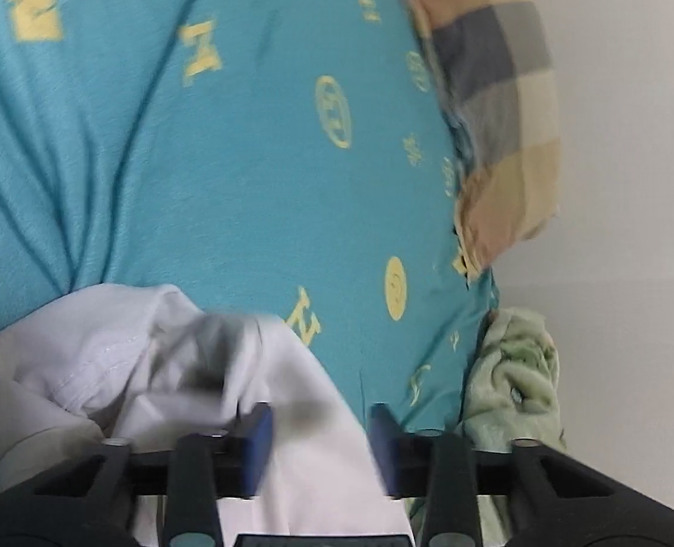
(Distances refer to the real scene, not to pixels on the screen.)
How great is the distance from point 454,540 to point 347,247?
0.365m

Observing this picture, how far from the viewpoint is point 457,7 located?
0.725 m

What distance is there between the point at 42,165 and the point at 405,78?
59.6cm

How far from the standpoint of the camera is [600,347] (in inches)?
44.85

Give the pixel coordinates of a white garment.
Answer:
(177, 377)

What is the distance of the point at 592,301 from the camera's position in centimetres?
128.5

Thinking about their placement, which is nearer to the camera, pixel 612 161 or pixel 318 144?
pixel 318 144

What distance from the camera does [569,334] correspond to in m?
1.225

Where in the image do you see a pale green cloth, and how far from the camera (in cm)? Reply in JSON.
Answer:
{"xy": [510, 377], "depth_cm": 83.9}

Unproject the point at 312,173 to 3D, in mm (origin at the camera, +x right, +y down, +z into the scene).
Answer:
(-21, -85, 372)

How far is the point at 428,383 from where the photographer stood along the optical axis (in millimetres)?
660

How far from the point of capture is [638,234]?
116.9cm

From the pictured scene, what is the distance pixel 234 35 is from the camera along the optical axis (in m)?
0.283

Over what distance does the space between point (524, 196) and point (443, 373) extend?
516mm

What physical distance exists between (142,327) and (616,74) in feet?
4.064

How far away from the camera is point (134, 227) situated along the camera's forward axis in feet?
0.639

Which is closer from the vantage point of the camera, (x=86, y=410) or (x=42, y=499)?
(x=42, y=499)

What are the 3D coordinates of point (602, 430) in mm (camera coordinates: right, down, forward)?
(682, 382, 940)

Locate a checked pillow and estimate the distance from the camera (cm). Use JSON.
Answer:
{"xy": [492, 92], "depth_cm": 83.5}

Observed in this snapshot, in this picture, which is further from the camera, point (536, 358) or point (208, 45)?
point (536, 358)
